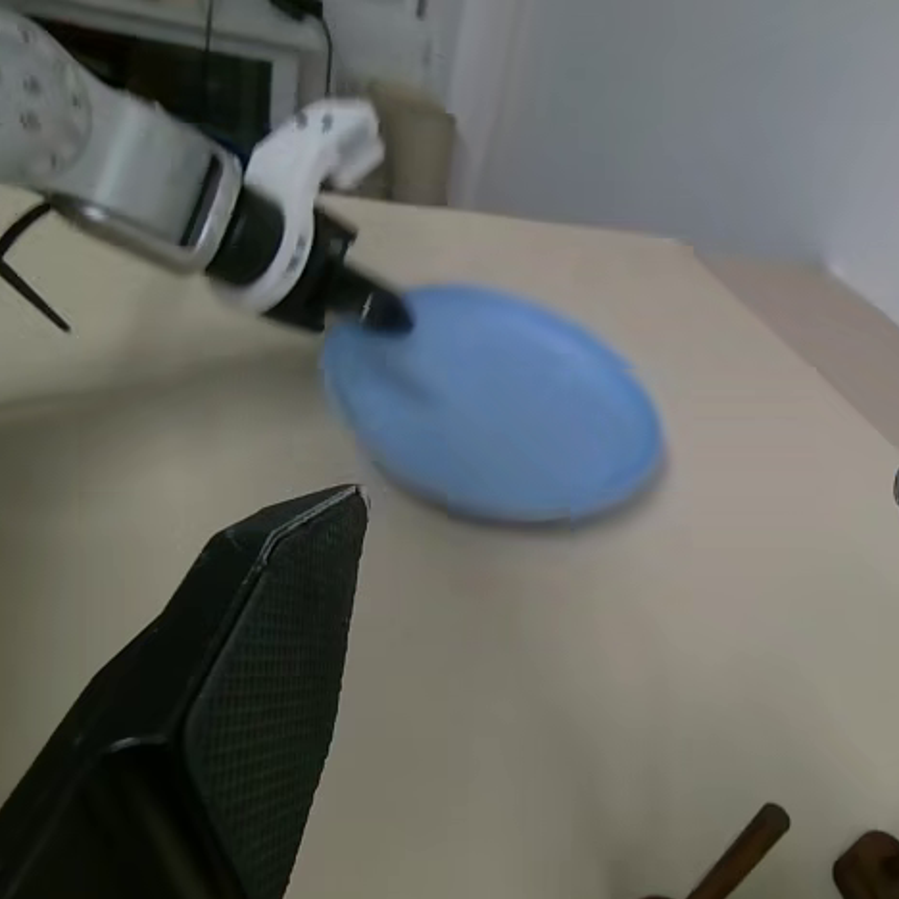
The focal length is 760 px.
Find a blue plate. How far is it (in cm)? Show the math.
Position in the image: (496, 412)
Endpoints: (333, 327), (644, 483)
Size in the image = sqrt((644 - 333)**2 + (483 - 327)**2) = 348 px
Physical size ~ 19.9 cm
Depth = focal length * physical size / size in the image = 760 * 19.9 / 348 = 43.5 cm
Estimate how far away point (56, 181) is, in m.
0.285
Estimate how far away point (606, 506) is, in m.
0.415
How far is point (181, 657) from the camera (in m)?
0.062
